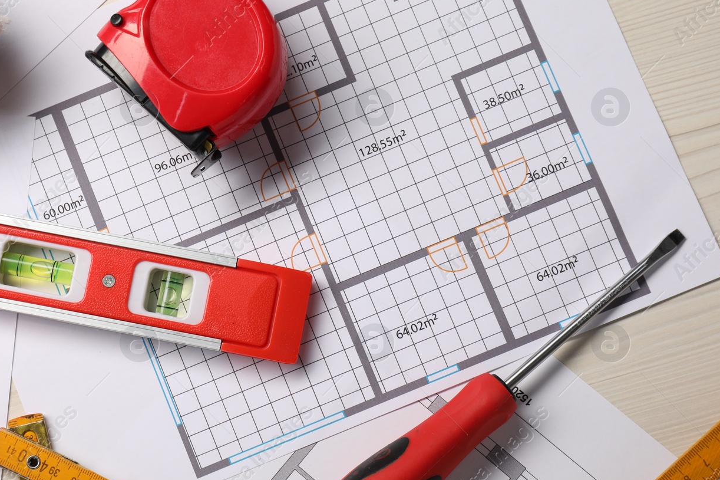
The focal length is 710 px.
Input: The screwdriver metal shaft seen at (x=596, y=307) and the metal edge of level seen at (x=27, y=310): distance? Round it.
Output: roughly 24 cm
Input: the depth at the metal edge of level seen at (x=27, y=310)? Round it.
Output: About 30 cm from the camera.
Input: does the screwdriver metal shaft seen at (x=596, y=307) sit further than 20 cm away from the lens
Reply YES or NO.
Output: YES.
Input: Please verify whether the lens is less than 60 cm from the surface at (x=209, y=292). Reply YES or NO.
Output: YES.
